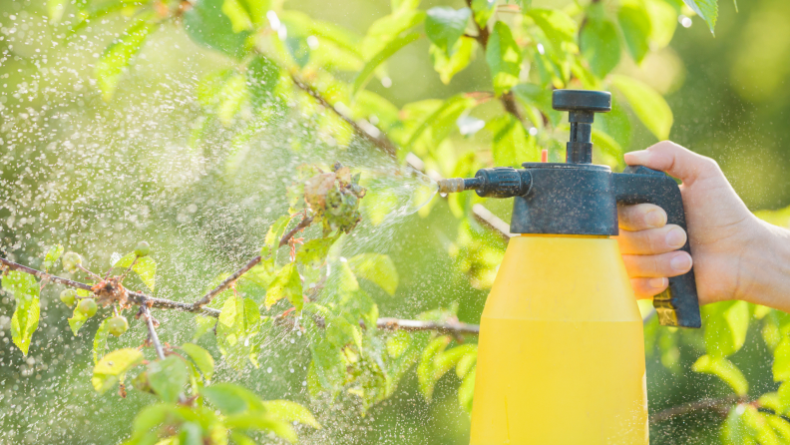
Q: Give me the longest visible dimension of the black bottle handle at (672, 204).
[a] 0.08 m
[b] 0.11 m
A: b
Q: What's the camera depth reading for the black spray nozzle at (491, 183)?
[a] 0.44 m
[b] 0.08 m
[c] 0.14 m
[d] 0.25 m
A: a
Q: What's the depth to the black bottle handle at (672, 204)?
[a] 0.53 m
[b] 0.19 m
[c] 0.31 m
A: a
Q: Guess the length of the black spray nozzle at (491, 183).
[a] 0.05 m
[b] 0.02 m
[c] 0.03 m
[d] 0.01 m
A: a
